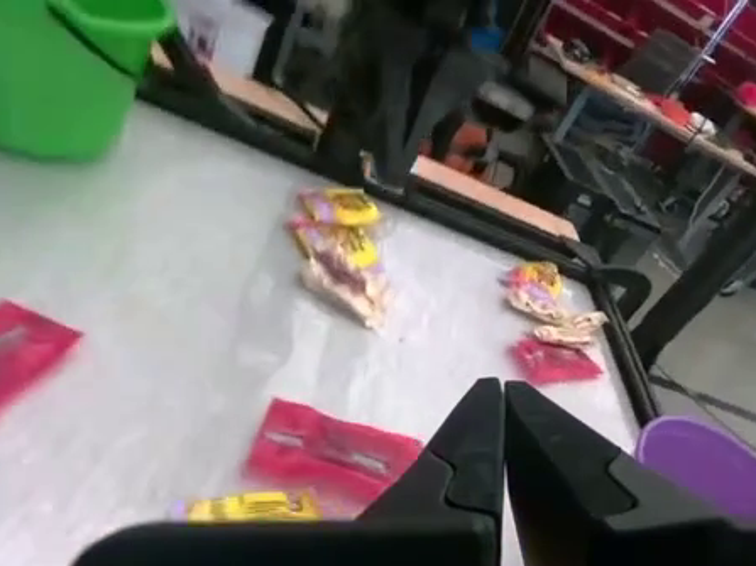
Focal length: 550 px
Question: The green bucket at 41,59 is where the red candy packet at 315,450 has to end up. Which way does it move, left or right?
Answer: left

Question: Within the camera frame, is the green bucket at 41,59 situated up or down from the red candy packet?
Answer: up

